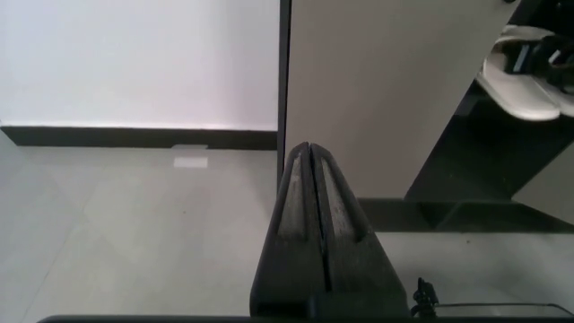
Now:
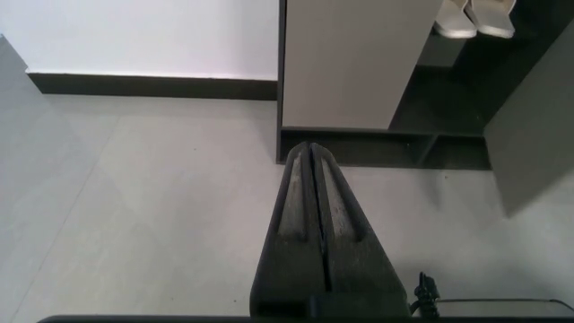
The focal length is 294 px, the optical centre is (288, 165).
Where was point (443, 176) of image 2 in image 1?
[465, 240]
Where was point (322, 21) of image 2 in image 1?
[332, 98]
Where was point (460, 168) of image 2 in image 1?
[483, 230]
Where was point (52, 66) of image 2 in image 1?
[28, 119]
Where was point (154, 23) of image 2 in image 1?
[140, 75]
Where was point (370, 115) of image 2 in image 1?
[386, 186]
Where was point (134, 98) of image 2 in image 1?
[120, 149]
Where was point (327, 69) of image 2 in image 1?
[338, 145]
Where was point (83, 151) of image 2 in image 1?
[59, 218]
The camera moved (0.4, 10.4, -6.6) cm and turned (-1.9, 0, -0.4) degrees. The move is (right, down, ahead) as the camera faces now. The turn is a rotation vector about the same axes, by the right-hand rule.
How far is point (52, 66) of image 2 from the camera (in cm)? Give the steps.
In image 1: (28, 119)
Lens distortion: too large to triangulate
Depth by eye ≈ 64.4 cm
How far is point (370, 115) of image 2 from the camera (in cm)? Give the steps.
In image 1: (386, 186)
Lens distortion: small
With the camera's turn undone = (386, 186) rotated by (1.9, 0, 0.4) degrees = (386, 177)
Parallax in y = 177 - 115 = 62 px
Pixels from centre = 177 - 165 = 12 px
Depth = (focal length * move down - pixels from centre * move ahead) / parallax = (294 * 10.4 - 12 * (-6.6)) / 62 = (3057.6 - (-79.2)) / 62 = 3136.8 / 62 = 50.6 cm
